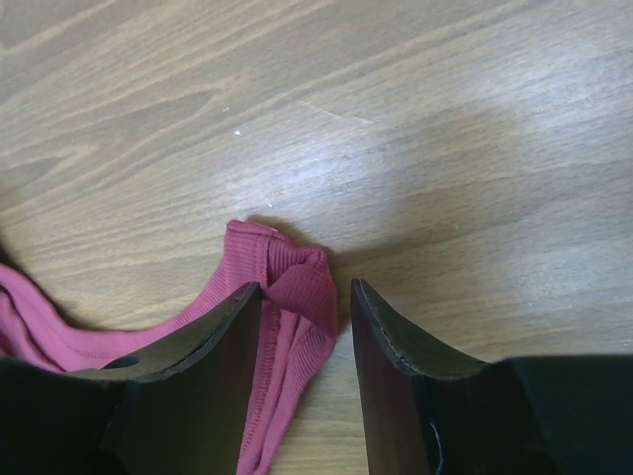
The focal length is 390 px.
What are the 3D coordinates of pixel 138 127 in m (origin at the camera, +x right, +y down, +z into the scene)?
(-0.086, -0.054, 0.186)

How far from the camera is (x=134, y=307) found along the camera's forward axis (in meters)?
0.21

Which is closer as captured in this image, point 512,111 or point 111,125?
point 512,111

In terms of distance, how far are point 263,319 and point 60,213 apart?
13.7 centimetres

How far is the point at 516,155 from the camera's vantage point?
0.13m

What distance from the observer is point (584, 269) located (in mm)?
133

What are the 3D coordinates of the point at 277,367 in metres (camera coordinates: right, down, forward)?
(-0.019, 0.060, 0.184)

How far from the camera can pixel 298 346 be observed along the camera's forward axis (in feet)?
0.58

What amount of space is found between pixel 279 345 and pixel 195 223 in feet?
0.23

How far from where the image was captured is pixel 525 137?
0.13 metres

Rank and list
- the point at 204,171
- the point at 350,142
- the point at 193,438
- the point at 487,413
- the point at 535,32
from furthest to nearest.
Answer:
1. the point at 204,171
2. the point at 350,142
3. the point at 535,32
4. the point at 193,438
5. the point at 487,413

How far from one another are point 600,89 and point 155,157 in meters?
0.18

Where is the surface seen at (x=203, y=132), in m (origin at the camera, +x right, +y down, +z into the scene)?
(-0.051, -0.048, 0.174)

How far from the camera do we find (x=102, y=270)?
0.22 meters

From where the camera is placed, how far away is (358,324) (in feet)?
0.38

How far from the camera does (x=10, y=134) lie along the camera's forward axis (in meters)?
0.22

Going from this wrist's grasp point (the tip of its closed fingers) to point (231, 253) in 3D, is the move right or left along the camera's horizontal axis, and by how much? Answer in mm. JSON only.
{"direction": "left", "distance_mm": 34}

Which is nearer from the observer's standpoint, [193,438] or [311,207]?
[193,438]

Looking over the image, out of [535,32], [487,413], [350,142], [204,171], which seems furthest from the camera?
[204,171]

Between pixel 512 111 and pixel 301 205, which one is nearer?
pixel 512 111

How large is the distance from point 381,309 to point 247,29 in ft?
0.40

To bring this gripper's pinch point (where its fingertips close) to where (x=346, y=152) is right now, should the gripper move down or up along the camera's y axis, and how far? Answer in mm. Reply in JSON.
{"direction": "up", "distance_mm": 53}

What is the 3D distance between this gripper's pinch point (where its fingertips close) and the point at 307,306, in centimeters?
1.0

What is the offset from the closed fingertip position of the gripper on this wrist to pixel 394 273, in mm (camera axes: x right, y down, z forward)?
(36, -6, 8)

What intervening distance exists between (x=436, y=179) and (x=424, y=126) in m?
0.02

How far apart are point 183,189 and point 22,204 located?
12.0cm

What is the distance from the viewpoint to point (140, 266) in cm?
20.6
